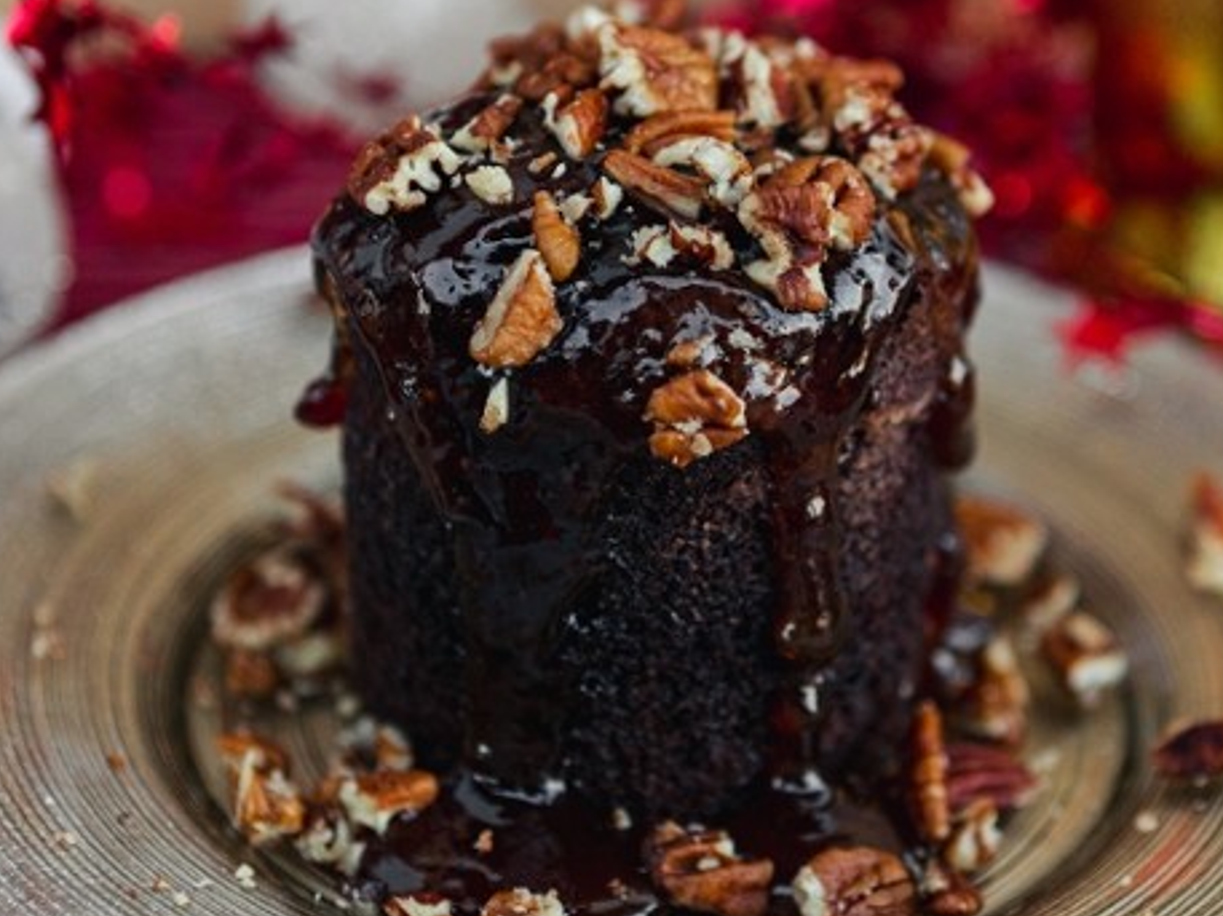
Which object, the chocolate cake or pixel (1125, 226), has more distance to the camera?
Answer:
pixel (1125, 226)
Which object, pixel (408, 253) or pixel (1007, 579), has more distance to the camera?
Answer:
pixel (1007, 579)
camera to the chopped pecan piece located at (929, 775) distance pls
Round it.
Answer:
35 cm
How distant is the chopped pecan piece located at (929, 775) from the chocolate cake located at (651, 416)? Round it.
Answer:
6 cm
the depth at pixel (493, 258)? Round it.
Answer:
32 cm
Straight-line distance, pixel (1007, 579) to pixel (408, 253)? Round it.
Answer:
9 cm
